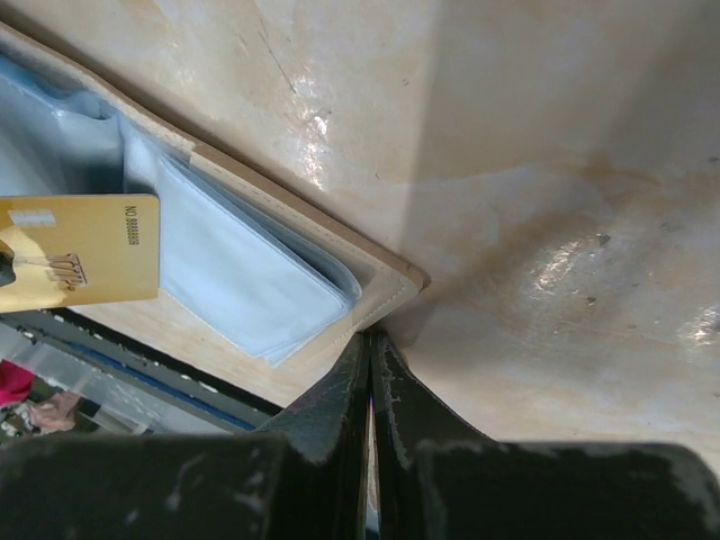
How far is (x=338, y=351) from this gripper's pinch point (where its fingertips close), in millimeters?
29

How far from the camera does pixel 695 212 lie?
68 mm

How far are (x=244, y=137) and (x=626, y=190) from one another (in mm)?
71

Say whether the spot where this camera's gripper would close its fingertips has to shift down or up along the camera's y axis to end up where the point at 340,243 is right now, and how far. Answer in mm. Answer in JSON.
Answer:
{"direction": "up", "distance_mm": 27}

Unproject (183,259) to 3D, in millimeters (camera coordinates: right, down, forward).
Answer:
(-52, -3, 146)

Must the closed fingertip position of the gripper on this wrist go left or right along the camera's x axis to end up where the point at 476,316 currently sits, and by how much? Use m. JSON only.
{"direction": "right", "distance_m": 0.024}

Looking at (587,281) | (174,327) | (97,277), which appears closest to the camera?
(587,281)

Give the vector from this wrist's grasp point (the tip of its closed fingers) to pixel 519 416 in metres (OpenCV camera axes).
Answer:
(0.048, 0.026, 0.006)

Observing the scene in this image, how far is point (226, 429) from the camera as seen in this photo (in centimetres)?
42.4

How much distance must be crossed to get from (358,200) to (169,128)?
41 millimetres

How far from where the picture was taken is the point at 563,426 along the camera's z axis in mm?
147

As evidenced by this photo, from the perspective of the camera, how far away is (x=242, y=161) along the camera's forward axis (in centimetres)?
10.6

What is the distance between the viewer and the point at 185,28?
0.270 ft

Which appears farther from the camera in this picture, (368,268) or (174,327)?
(174,327)

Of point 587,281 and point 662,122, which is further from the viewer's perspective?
point 587,281

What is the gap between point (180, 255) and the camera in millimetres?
145

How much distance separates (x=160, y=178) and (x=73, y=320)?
0.288 m

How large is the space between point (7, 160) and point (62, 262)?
0.030 meters

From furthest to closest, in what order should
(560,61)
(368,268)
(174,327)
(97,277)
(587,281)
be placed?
(174,327)
(97,277)
(368,268)
(587,281)
(560,61)

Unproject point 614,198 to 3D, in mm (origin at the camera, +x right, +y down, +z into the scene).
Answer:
(39, -11, 72)

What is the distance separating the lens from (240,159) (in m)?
0.106

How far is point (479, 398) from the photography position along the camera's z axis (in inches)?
6.15

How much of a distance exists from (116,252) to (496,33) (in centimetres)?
12.3

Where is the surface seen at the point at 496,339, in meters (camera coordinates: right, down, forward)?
(0.035, 0.017, 0.121)

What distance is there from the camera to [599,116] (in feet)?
0.206

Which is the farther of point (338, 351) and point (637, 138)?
point (338, 351)
